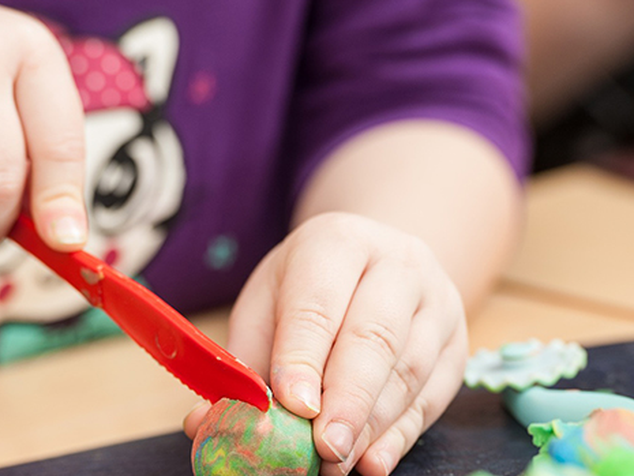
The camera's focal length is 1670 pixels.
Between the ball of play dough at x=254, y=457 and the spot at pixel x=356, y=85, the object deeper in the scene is the spot at pixel x=356, y=85.
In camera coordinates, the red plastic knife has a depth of 47.0 centimeters.
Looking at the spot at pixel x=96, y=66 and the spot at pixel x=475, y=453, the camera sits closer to the spot at pixel x=475, y=453.
